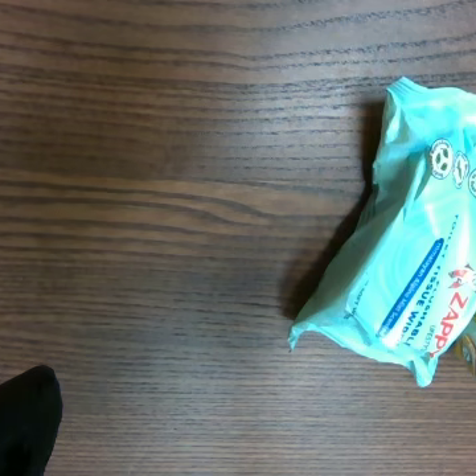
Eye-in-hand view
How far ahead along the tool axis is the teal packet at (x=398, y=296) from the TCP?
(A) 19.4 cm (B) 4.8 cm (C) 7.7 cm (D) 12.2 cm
(C)

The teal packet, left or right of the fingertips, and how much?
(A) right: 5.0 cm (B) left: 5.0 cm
(A)

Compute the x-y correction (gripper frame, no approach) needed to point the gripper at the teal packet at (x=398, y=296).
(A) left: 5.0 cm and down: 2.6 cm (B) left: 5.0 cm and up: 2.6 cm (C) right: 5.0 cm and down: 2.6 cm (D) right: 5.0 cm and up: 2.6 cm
(C)

